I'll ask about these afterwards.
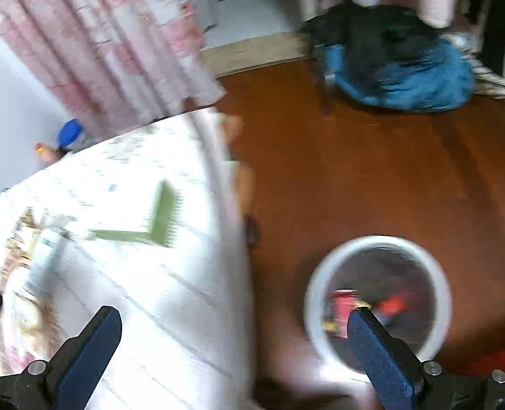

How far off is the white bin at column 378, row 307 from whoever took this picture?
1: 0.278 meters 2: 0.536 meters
2
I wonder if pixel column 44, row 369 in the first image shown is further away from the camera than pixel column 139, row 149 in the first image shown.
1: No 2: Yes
1
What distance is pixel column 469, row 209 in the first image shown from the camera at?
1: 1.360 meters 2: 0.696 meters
2
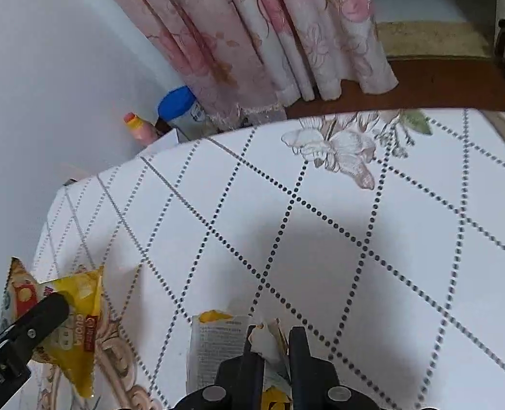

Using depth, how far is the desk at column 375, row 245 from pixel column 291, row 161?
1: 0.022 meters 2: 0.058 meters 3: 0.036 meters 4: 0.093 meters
4
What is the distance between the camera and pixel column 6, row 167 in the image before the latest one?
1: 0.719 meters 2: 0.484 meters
1
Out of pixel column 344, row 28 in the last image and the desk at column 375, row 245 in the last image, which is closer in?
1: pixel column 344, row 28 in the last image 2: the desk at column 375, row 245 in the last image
2
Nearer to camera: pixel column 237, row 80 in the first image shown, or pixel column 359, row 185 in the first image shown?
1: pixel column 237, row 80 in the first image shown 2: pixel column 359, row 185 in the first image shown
2
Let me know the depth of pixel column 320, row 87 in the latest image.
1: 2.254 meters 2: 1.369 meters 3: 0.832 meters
3
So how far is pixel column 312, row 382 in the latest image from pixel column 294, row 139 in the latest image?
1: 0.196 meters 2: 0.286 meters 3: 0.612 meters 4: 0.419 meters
1
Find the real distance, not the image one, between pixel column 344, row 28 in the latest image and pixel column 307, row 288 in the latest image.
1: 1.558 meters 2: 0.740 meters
2
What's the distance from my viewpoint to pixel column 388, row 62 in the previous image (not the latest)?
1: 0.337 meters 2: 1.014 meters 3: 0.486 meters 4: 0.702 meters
4
